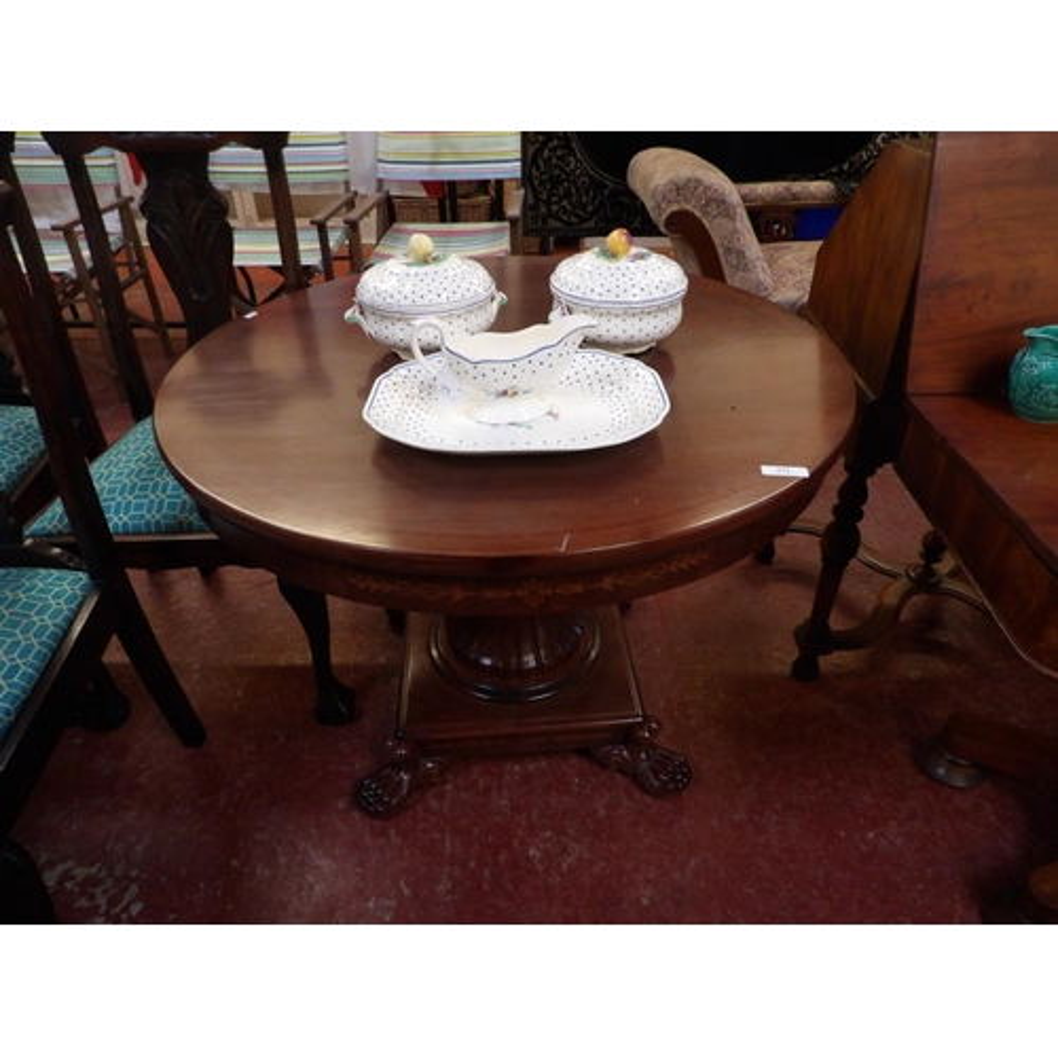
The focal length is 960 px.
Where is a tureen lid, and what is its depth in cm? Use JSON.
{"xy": [424, 284], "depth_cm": 131.4}
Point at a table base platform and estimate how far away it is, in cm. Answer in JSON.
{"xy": [517, 701], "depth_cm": 165.3}
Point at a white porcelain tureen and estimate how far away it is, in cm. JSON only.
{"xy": [424, 297], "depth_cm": 130.8}
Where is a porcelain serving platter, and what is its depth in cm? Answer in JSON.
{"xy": [566, 422], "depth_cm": 120.9}
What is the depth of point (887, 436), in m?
1.526
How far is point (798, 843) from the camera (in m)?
1.548
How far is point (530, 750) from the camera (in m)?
1.651
